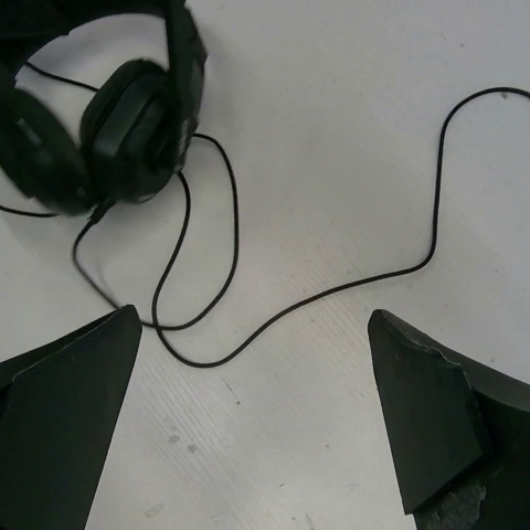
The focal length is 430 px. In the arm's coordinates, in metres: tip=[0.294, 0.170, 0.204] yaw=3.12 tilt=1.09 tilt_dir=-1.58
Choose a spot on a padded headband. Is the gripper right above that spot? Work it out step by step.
Padded headband: pixel (2, 57)
Going straight down, the gripper lands at: (269, 341)
Error right in the image ≈ -0.189 m
Error up in the image ≈ 0.194 m
Image right, in the arm's axes = (cos(yaw), sin(yaw)) = (cos(3.12), sin(3.12)) = (-1.000, 0.022)
Image up, in the arm's axes = (-sin(yaw), cos(yaw)) = (-0.022, -1.000)
Move = error right × image right + error up × image up = -0.189 × (-1.000, 0.022) + 0.194 × (-0.022, -1.000) = (0.185, -0.198) m
Goal = tip + move = (0.294, 0.170) + (0.185, -0.198) = (0.479, -0.028) m
Length of the move = √(0.185² + (-0.198)²) = 0.271 m
Lined up (within 0.02 m)? 0.271 ≥ 0.02, so no
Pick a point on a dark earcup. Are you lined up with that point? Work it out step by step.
Dark earcup: pixel (27, 140)
Going straight down, the gripper lands at: (269, 341)
Error right in the image ≈ -0.141 m
Error up in the image ≈ 0.111 m
Image right, in the arm's axes = (cos(yaw), sin(yaw)) = (cos(3.12), sin(3.12)) = (-1.000, 0.022)
Image up, in the arm's axes = (-sin(yaw), cos(yaw)) = (-0.022, -1.000)
Move = error right × image right + error up × image up = -0.141 × (-1.000, 0.022) + 0.111 × (-0.022, -1.000) = (0.139, -0.114) m
Goal = tip + move = (0.294, 0.170) + (0.139, -0.114) = (0.433, 0.056) m
Length of the move = √(0.139² + (-0.114)²) = 0.180 m
Lined up (within 0.02 m)? 0.180 ≥ 0.02, so no
